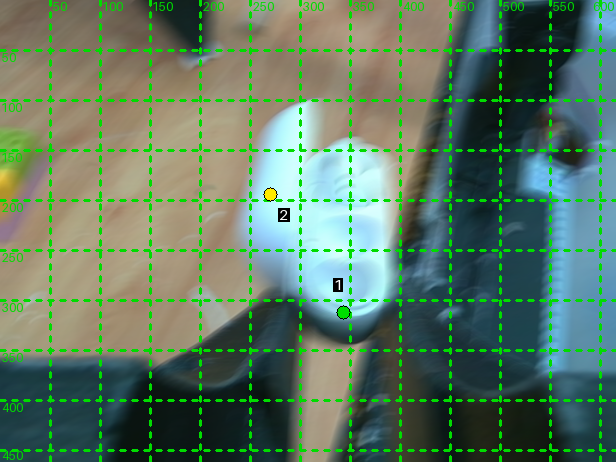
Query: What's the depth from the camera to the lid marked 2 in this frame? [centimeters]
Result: about 10.6 centimeters
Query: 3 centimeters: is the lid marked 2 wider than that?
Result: no
